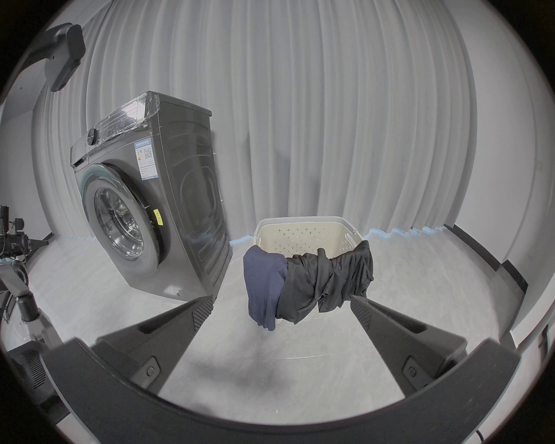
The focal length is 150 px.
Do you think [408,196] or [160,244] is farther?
[408,196]

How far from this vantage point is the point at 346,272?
16.70 inches

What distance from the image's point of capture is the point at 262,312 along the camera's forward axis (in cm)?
44.3

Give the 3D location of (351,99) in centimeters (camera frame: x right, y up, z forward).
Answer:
(42.0, 69.9, 65.9)

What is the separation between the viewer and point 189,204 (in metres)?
0.484

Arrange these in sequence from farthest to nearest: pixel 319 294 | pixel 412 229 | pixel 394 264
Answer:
pixel 412 229
pixel 394 264
pixel 319 294

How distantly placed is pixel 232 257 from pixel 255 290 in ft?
1.798

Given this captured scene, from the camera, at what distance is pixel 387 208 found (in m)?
1.003

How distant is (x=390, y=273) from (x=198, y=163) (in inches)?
45.22

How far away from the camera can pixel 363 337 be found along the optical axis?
1.544ft

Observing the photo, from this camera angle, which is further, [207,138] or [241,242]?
[241,242]

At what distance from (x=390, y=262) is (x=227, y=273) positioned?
103.9cm

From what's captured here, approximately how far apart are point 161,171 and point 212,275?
19.42 inches

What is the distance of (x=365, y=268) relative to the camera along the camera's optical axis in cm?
41.6

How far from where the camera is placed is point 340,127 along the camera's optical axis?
2.523 feet

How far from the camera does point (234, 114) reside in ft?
2.455

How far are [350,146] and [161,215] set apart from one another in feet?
3.229

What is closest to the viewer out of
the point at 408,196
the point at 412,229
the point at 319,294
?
the point at 319,294

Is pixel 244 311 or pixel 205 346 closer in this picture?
pixel 205 346

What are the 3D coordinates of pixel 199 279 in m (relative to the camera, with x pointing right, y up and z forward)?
(-0.310, -0.224, 0.528)

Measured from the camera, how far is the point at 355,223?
3.489 ft

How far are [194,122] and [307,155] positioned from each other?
633 mm

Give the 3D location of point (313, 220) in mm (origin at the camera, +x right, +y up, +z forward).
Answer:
(154, 4, 654)
